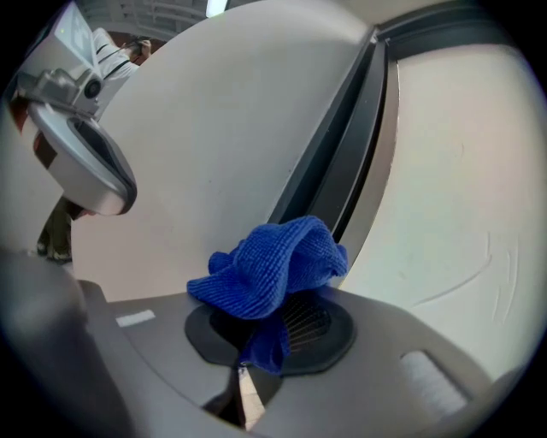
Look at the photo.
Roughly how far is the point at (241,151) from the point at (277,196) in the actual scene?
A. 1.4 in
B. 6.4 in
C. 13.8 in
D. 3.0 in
D.
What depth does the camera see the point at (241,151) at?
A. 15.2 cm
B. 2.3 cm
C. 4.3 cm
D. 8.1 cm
A.
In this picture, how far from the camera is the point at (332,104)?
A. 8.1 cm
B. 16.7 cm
B.
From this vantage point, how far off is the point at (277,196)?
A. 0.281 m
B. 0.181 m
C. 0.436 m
B.
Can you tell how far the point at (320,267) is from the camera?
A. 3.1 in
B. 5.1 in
A.
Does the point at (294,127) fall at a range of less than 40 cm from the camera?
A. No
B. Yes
B.
